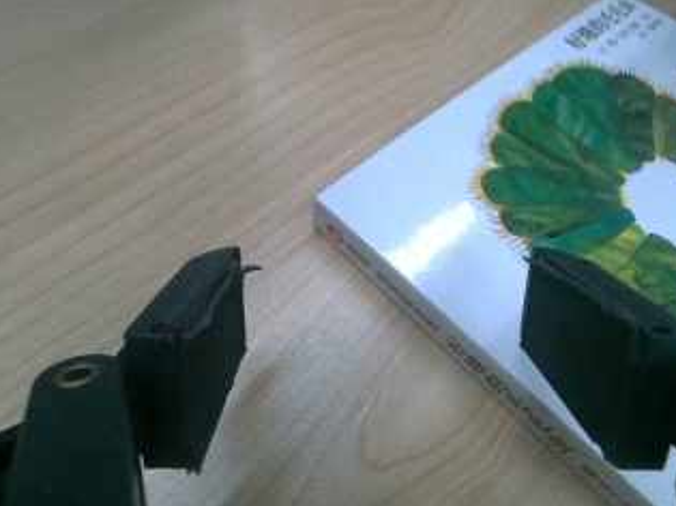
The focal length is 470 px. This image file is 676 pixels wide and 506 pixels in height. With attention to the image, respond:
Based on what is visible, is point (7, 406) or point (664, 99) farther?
point (664, 99)

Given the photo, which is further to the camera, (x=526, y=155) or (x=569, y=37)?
(x=569, y=37)

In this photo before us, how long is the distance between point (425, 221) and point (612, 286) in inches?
2.46

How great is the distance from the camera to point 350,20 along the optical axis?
200 mm

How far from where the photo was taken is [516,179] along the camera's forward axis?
0.470ft

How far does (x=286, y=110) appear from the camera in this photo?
172 mm

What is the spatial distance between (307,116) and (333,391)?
9.9 cm

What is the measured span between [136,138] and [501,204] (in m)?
0.123

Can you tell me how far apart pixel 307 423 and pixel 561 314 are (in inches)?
2.71

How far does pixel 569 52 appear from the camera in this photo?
178 mm

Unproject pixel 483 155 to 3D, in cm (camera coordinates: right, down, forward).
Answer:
(4.6, -3.1, 14.8)

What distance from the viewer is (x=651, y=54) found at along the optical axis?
182mm

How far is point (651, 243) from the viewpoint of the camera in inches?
5.35

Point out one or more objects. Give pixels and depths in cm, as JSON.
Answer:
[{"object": "book", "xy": [632, 157], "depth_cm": 15.2}]

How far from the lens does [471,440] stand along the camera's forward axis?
4.73 inches

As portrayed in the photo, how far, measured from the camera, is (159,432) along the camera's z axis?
0.206 feet

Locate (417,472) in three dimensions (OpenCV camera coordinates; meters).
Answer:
(0.020, 0.055, 0.116)

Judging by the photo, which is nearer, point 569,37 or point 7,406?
point 7,406
